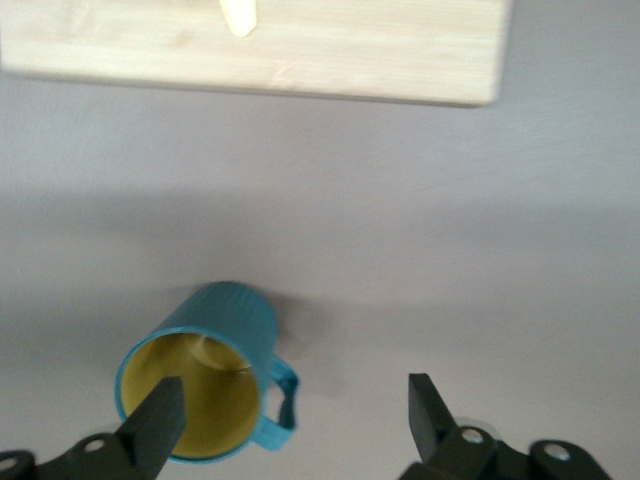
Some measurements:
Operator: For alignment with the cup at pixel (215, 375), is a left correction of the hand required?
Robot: Yes.
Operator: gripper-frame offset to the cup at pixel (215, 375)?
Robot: Left 6.8 cm; down 5.4 cm; forward 11.9 cm.
